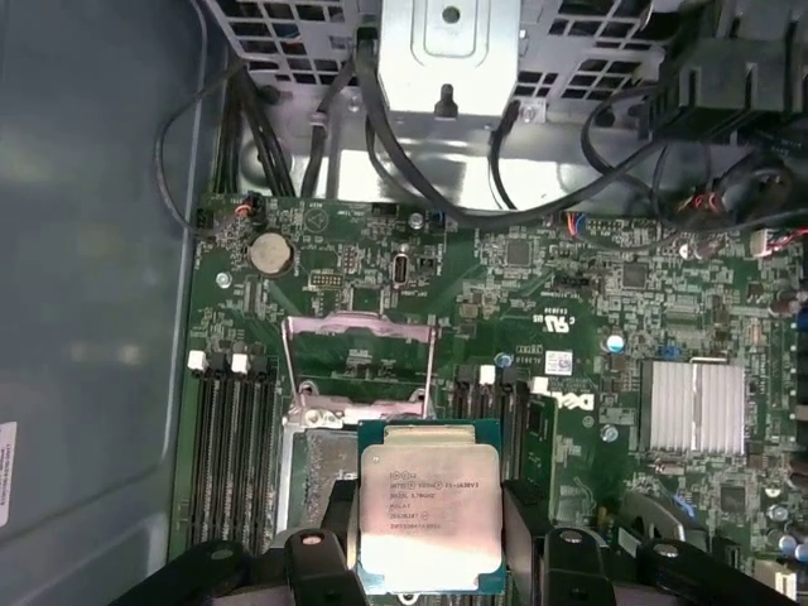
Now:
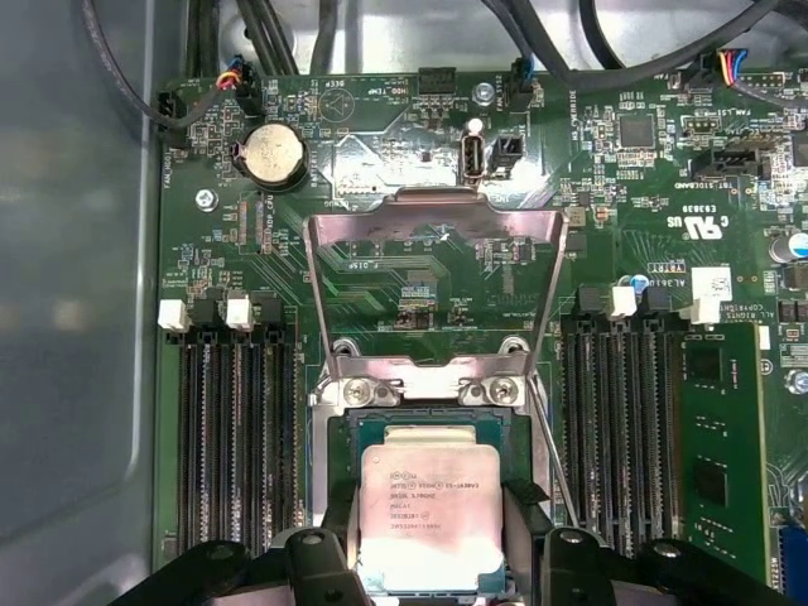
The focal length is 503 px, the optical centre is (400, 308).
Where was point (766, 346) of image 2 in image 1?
[591, 408]
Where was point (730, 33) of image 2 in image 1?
[582, 197]
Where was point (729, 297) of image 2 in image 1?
[569, 372]
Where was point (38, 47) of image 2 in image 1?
[131, 206]
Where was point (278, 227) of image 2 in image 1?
[270, 302]
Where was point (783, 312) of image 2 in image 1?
[604, 386]
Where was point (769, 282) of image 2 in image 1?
[597, 364]
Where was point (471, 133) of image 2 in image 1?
[401, 253]
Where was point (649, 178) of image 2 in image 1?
[524, 287]
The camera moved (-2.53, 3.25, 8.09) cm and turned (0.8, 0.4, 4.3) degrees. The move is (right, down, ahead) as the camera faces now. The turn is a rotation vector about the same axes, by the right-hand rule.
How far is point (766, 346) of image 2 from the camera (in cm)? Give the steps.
Same point in image 1: (591, 408)
Lens distortion: small
Without the rotation = (591, 408) rotated by (-0.8, -0.4, -4.3) degrees = (595, 401)
Parallax in x = 595 - 766 = -171 px
Pixels from centre = 595 - 400 = 195 px
Depth = (focal length · move right - pixels from centre · move ahead) / parallax = (503 · (-2.53) - 195 · 8.09) / (-171) = (-1272.59 - 1577.55) / (-171) = -2850.14 / (-171) = 16.7 cm
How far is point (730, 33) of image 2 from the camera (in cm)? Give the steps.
Same point in image 1: (582, 197)
Lens distortion: small
Without the rotation = (582, 197) rotated by (-0.8, -0.4, -4.3) degrees = (569, 191)
Parallax in x = 569 - 730 = -161 px
Pixels from centre = 569 - 400 = 169 px
Depth = (focal length · move right - pixels from centre · move ahead) / parallax = (503 · (-2.53) - 169 · 8.09) / (-161) = (-1272.59 - 1367.21) / (-161) = -2639.8 / (-161) = 16.4 cm
